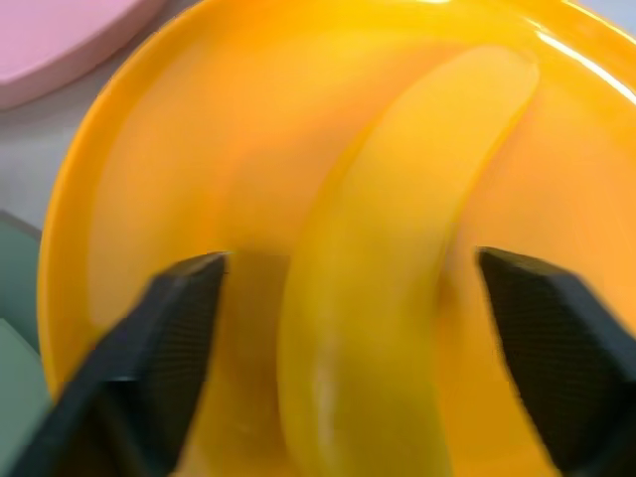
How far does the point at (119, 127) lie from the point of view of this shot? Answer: It's 10.2 cm away.
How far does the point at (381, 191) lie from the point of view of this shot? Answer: It's 9.4 cm away.
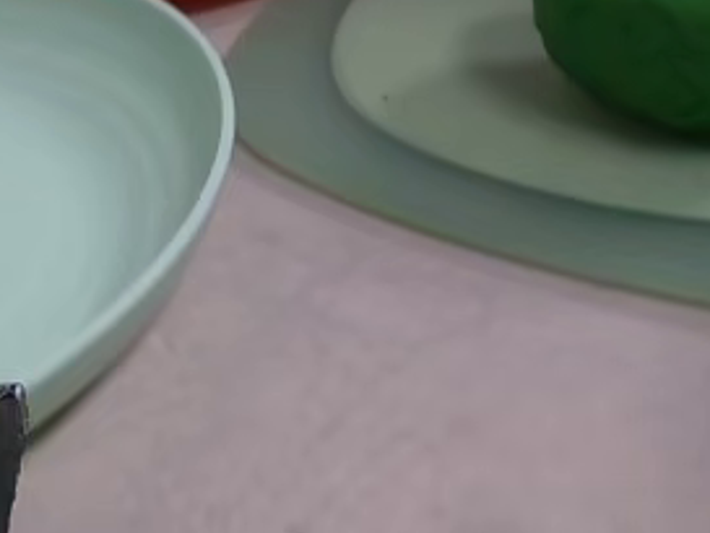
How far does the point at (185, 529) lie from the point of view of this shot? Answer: It's 14.9 cm away.
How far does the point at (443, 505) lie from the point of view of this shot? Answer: It's 15.3 cm away.
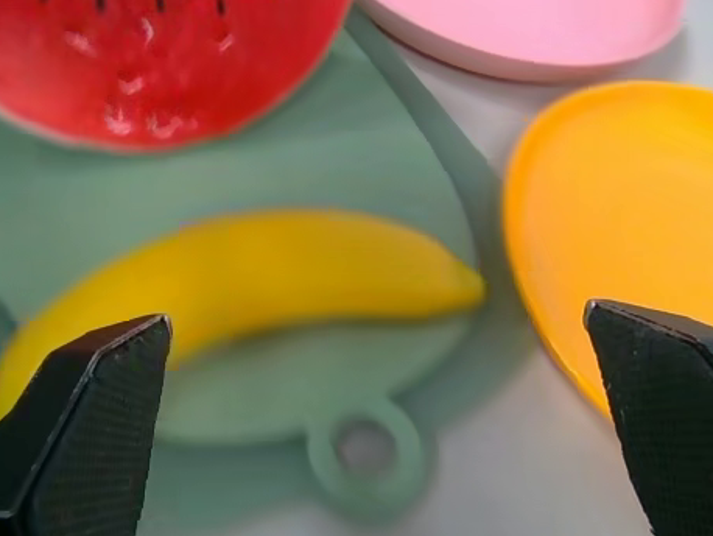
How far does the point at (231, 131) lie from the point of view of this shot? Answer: It's 24.5 cm away.
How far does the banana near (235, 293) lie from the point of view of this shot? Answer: It's 16.7 cm away.
